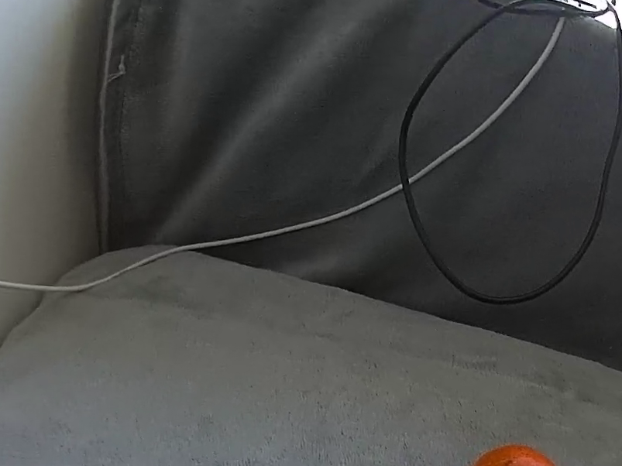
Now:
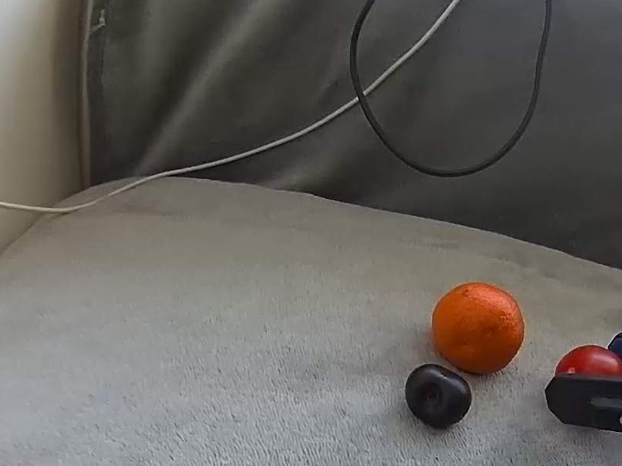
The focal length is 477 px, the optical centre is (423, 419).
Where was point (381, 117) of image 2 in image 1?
[425, 211]
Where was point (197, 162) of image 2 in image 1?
[224, 235]
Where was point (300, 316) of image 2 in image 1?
[334, 465]
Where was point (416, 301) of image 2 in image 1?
[453, 443]
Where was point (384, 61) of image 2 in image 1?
[436, 147]
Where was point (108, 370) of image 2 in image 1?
out of view
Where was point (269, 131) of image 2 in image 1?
[304, 210]
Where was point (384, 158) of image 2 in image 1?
[426, 252]
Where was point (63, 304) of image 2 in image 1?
[78, 421]
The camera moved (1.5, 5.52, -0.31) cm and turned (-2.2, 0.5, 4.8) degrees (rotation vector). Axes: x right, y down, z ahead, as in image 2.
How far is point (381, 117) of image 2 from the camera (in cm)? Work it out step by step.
Same point in image 1: (425, 211)
Lens distortion: too large to triangulate
Estimated depth ≈ 24.3 cm
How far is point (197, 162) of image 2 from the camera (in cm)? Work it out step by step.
Same point in image 1: (224, 235)
Lens distortion: too large to triangulate
Estimated depth ≈ 24.6 cm
